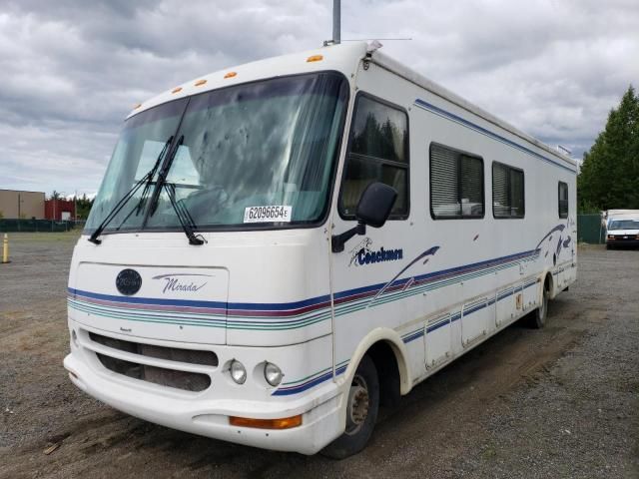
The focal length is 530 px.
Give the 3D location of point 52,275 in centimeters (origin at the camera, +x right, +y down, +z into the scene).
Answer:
(-720, 98, 1435)

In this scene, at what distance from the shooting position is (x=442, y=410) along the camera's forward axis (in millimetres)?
4746

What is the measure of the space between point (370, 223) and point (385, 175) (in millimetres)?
827

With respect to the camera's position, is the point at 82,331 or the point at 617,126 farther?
the point at 617,126

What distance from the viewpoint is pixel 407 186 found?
420 cm

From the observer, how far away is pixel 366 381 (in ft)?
12.4

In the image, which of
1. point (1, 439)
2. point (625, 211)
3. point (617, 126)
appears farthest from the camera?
point (617, 126)

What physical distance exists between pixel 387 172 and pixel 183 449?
2562 millimetres

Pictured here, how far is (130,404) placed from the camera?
3373 millimetres

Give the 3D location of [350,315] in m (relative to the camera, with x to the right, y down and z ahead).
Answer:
(0.20, 0.50, 3.46)

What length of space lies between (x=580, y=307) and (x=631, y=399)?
5.26m

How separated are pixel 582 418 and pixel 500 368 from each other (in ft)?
4.85

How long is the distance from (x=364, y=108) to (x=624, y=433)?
3.33 meters

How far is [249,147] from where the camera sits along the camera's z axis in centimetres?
344

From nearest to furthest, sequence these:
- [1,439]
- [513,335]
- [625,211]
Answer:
1. [1,439]
2. [513,335]
3. [625,211]

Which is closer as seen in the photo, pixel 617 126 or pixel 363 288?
pixel 363 288

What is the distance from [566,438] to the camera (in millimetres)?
4195

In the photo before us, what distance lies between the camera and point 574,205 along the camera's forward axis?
33.8 ft

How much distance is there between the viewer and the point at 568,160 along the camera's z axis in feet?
32.0

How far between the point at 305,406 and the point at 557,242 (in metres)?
7.17

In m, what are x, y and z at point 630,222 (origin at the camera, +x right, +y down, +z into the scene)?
(15.31, -0.86, 26.19)

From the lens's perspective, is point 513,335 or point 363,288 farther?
point 513,335

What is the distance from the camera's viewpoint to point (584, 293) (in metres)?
11.6
